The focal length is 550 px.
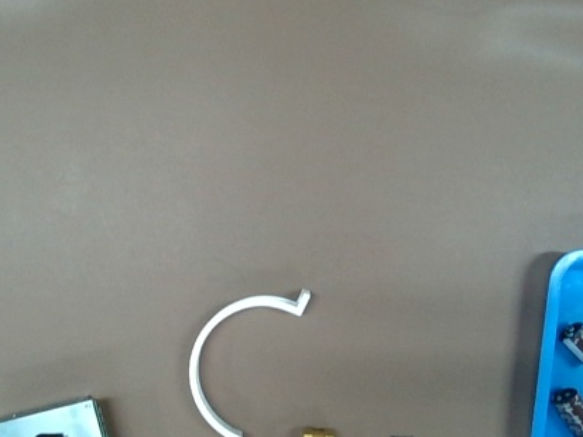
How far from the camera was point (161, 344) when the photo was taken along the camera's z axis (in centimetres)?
59.6

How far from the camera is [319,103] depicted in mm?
623

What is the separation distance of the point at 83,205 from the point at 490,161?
1.501ft

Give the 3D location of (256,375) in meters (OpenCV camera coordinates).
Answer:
(-0.040, 0.176, 0.600)

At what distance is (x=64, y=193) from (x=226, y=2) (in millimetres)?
280

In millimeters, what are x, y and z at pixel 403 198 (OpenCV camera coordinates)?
(124, -22, 623)

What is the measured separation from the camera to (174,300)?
60.0cm

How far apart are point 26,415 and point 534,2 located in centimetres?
72.1

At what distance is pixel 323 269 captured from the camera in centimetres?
61.3

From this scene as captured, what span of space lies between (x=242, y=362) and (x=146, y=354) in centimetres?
10.8

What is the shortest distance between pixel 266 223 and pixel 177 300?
0.13 metres

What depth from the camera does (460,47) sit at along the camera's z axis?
0.64 m

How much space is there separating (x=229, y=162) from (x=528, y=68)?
0.35 metres

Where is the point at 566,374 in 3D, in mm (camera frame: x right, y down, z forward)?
(310, 177, 620)

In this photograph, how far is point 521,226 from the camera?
0.63m

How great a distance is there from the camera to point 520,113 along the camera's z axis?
0.64 metres

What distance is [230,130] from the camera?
2.018ft

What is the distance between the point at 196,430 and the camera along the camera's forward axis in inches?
23.31
